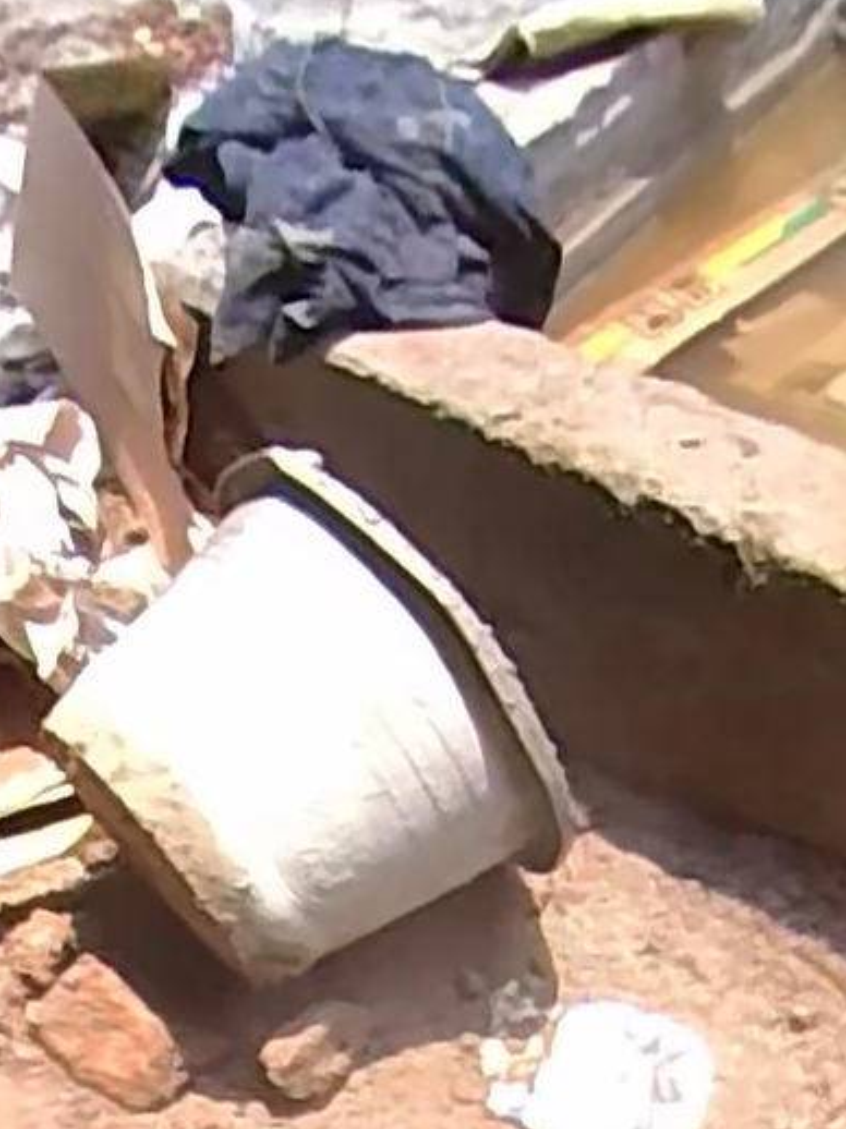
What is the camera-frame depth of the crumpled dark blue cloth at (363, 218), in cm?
85.7
